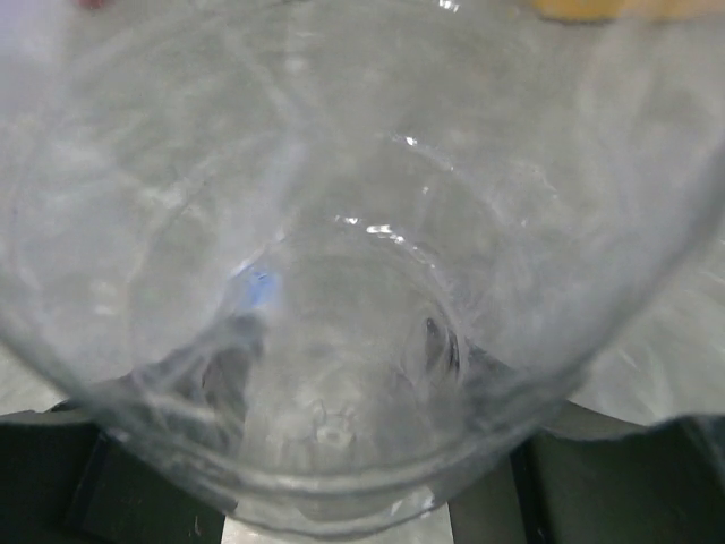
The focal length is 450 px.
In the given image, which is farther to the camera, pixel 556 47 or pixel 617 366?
pixel 556 47

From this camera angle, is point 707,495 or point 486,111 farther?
point 486,111

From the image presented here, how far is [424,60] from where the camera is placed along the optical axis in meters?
0.333

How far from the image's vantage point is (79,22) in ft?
1.302

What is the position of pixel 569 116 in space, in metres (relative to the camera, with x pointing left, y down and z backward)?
(-0.144, -0.109, -0.304)

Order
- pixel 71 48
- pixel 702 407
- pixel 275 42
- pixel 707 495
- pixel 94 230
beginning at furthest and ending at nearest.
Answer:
pixel 71 48 → pixel 275 42 → pixel 94 230 → pixel 702 407 → pixel 707 495

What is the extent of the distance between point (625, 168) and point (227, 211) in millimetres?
274

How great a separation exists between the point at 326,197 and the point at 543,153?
5.92 inches

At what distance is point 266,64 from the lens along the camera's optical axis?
354mm

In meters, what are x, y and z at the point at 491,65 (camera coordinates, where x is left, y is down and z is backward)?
(-0.096, -0.154, -0.324)

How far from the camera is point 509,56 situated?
324 millimetres

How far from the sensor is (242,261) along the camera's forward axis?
0.307 m

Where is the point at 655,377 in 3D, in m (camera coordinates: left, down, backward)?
(-0.169, 0.059, -0.251)

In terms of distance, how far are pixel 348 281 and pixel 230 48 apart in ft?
0.753

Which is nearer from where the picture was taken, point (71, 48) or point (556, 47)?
point (556, 47)

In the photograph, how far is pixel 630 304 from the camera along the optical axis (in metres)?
0.264

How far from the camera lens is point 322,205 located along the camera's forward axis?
1.012 feet

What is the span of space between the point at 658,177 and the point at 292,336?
25.5 cm

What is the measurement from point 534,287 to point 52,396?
0.327 m

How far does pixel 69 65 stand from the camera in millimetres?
384

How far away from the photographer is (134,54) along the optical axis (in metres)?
0.377

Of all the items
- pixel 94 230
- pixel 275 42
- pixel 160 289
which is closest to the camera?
pixel 160 289

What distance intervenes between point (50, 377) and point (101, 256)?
90 millimetres
